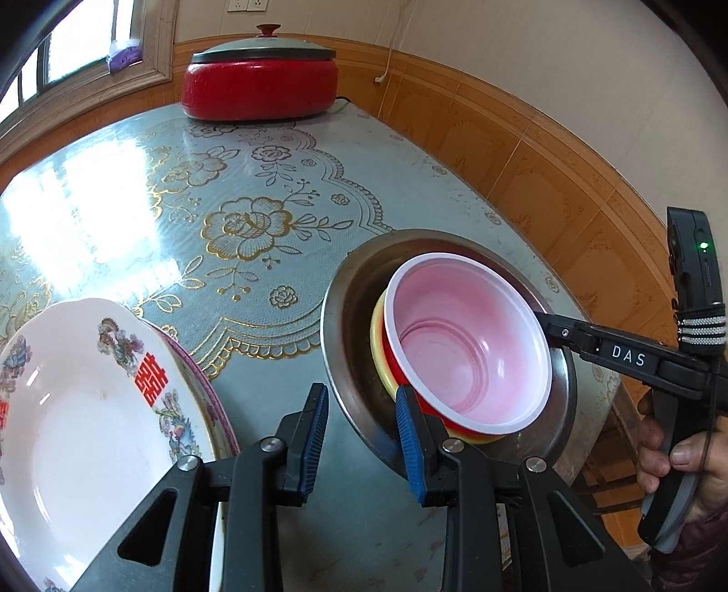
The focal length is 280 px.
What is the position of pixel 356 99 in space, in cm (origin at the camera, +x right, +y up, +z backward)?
(-3.0, 123.8, -124.9)

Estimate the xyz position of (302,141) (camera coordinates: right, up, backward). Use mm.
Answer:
(-93, 275, -372)

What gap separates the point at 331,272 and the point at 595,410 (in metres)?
0.319

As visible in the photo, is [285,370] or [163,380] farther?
[285,370]

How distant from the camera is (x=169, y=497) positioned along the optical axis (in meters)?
0.049

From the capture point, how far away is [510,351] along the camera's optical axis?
0.165m

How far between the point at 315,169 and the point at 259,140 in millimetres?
131

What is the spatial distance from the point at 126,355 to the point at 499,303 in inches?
8.92

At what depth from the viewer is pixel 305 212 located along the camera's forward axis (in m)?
0.270

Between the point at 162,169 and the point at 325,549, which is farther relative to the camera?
the point at 162,169

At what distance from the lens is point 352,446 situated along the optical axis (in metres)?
0.162

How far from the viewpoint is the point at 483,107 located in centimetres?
85.2

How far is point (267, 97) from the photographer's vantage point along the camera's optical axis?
0.352 metres

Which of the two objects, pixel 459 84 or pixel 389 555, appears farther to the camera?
pixel 459 84

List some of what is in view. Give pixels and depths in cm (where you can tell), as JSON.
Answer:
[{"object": "yellow bowl", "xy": [380, 346], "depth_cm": 13.5}, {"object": "wide stainless-steel basin", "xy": [339, 328], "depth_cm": 14.1}, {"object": "grey lid", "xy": [261, 48]}]

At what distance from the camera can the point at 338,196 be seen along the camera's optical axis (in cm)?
30.0

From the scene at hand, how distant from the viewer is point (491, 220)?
1.167 ft

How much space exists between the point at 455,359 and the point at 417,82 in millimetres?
1540
